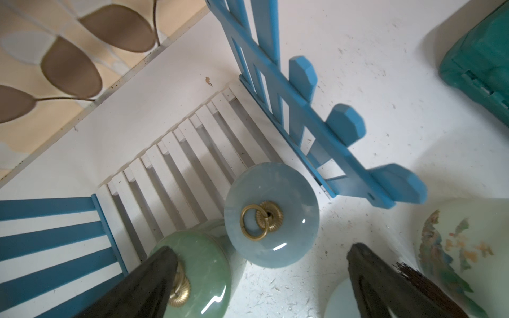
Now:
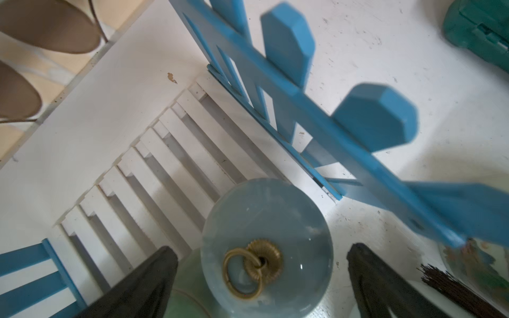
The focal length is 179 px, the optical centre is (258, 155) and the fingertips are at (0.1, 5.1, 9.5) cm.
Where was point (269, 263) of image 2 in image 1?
[273, 217]
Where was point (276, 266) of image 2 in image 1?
[278, 221]
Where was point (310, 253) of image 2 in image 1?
[302, 218]
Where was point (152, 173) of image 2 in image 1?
[184, 155]
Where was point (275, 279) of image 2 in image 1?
[276, 230]
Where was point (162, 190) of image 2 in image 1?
[190, 169]
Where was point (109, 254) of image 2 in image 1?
[142, 214]
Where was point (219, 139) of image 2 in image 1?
[241, 135]
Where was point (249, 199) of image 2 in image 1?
[262, 179]
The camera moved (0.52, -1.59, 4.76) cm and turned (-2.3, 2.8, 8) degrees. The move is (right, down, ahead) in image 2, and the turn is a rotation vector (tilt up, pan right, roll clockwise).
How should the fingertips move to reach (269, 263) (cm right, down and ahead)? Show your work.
Same point in image 1: (273, 217)
Lens distortion: small
With the camera's turn undone = (273, 217) rotated by (2.3, -2.8, -8) degrees = (272, 207)
Disparity in y = 207 - 263 = -56 px
Pixels from centre = 207 - 155 = 52 px
Depth = (focal length × move down - pixels from centre × move ahead) / disparity = (179 × (-1.59) - 52 × 4.76) / (-56) = (-284.61 - 247.52) / (-56) = -532.13 / (-56) = 9.5 cm
Right of the camera ≈ 0.6 cm
Down from the camera ≈ 5.4 cm
From the fingertips = (right, down, depth) - fingertips = (0.6, 5.4, 9.5) - (0.1, 5.1, 9.5) = (0.5, 0.3, 0.0) cm
Between the fingers? yes
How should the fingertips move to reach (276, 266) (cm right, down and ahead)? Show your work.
Same point in image 1: (278, 221)
Lens distortion: small
With the camera's turn undone = (278, 221) rotated by (2.3, -2.8, -8) degrees = (277, 210)
Disparity in y = 210 - 266 = -56 px
Pixels from centre = 210 - 155 = 55 px
Depth = (focal length × move down - pixels from centre × move ahead) / disparity = (179 × (-1.59) - 55 × 4.76) / (-56) = (-284.61 - 261.8) / (-56) = -546.41 / (-56) = 9.8 cm
Right of the camera ≈ 1.0 cm
Down from the camera ≈ 5.7 cm
From the fingertips = (right, down, depth) - fingertips = (1.0, 5.7, 9.8) - (0.1, 5.1, 9.5) = (0.9, 0.6, 0.3) cm
Between the fingers? yes
